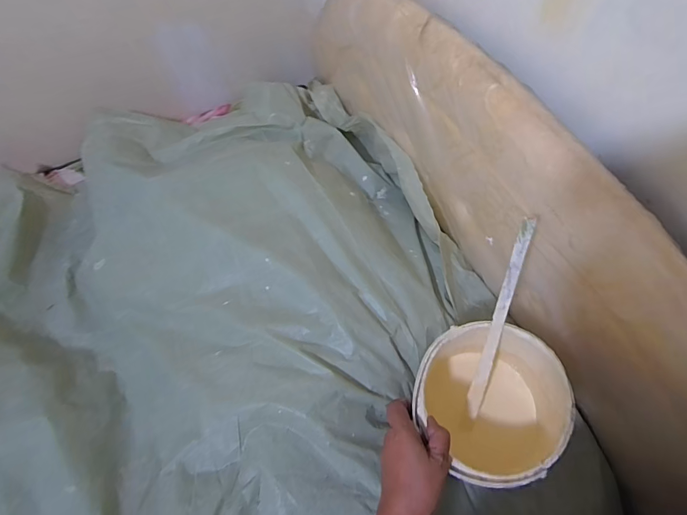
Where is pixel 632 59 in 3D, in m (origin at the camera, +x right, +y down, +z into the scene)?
(0.300, -0.206, 0.386)

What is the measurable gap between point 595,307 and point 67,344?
0.796 meters

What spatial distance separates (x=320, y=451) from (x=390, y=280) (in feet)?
0.894

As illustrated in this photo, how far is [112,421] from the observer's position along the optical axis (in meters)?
0.583

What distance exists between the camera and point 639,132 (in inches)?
16.29

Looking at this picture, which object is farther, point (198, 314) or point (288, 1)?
point (288, 1)

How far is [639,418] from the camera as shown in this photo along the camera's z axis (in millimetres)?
459

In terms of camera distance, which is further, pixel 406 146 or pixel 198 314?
pixel 406 146

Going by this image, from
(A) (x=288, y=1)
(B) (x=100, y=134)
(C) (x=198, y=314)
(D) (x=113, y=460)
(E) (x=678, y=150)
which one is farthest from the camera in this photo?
(A) (x=288, y=1)

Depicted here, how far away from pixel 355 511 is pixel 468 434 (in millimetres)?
181

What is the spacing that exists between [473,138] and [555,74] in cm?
12.6

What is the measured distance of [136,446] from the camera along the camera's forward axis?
21.75 inches

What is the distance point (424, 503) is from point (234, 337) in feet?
1.120

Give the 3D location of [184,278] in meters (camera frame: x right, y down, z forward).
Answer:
(-0.252, 0.034, 0.677)

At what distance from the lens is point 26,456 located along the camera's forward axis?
1.687 feet

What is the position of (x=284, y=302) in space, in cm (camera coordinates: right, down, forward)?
(-8.4, 6.7, 60.9)

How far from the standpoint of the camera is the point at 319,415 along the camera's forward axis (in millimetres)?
520

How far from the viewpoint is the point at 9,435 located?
535 mm

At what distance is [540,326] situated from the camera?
23.59 inches

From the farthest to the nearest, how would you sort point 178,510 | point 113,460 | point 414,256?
point 414,256 > point 113,460 > point 178,510

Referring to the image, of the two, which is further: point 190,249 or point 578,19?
point 190,249

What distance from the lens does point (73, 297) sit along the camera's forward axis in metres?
0.788

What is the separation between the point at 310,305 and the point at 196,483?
0.848ft
